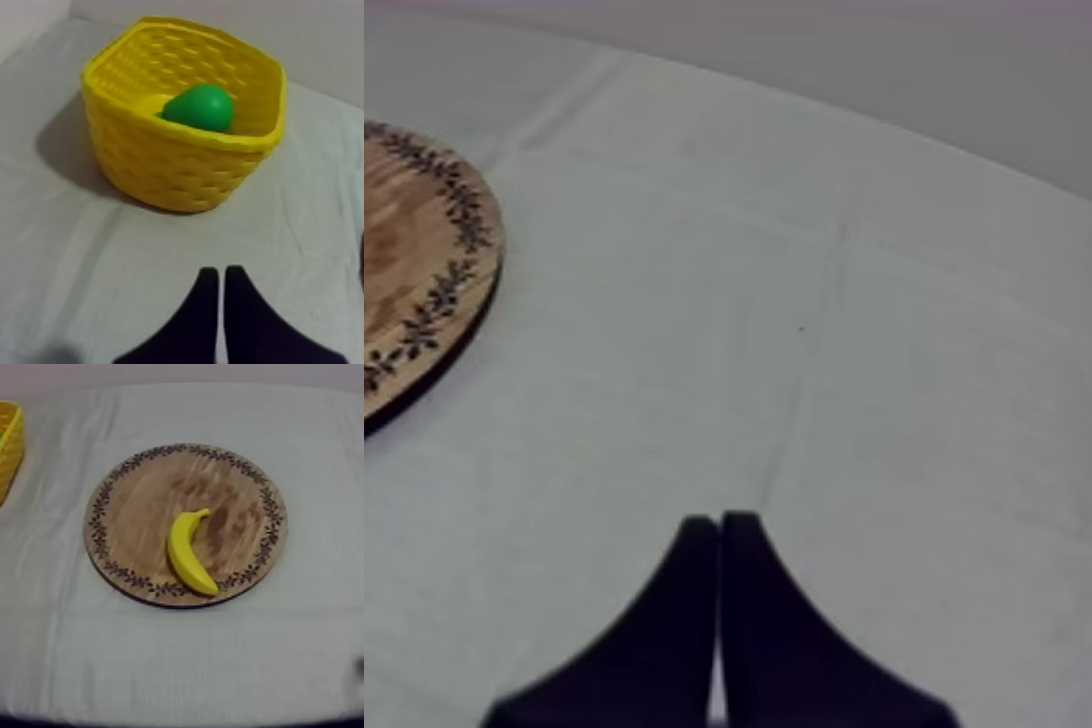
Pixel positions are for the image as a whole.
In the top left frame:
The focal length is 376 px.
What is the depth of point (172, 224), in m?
0.369
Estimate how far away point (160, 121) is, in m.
0.285
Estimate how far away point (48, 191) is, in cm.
35.8
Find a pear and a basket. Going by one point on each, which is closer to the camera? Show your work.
Pear: pixel (198, 105), depth ≈ 41.9 cm
Basket: pixel (177, 165), depth ≈ 31.9 cm
Compare the depths: 31.9 < 41.9
Closer: basket
